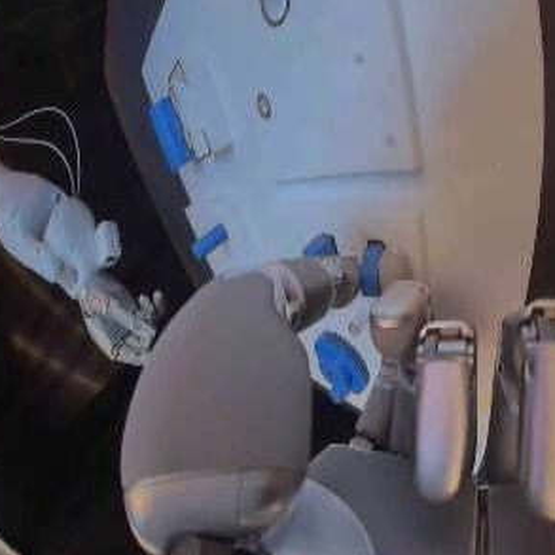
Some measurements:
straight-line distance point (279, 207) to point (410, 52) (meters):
0.125
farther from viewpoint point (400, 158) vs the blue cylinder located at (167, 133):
blue cylinder located at (167, 133)
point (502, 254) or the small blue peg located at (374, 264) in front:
point (502, 254)
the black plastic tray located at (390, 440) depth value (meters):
no black plastic tray in view
